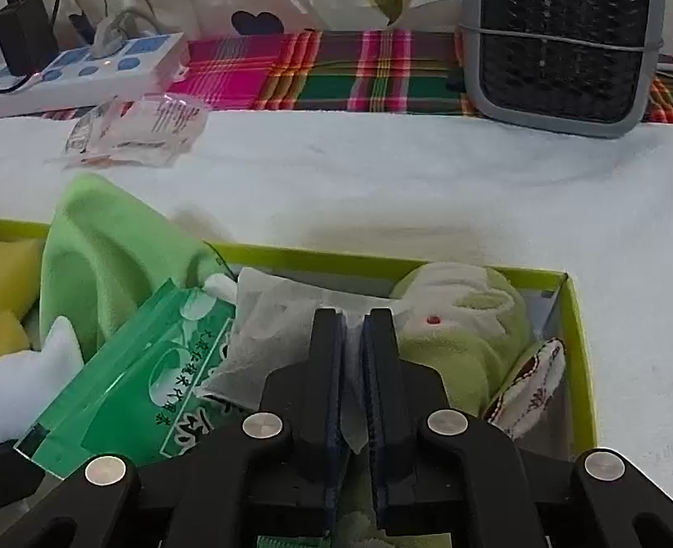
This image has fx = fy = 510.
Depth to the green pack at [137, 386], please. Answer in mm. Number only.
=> 120
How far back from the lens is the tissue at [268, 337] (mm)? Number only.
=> 126
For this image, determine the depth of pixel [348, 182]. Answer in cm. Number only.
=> 25.5
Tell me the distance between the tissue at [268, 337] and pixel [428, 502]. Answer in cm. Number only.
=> 6.6
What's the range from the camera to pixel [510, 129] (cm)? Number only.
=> 28.0
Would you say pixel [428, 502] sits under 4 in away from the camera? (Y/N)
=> Y
